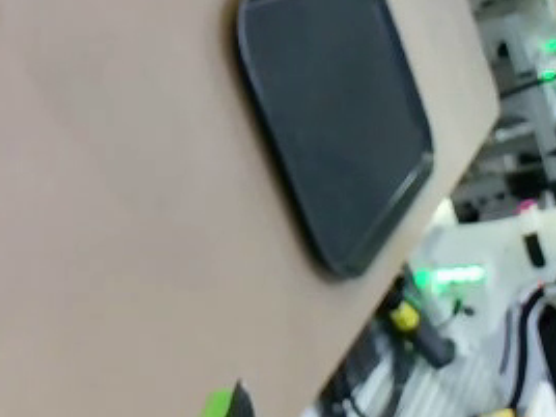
measured depth of the surface at (19, 258) (cm):
37.9
the surface at (451, 399) z distance from camera (cm):
115.7
nearer to lens (the surface at (303, 328) / the surface at (196, 308)):
surface at (196, 308)
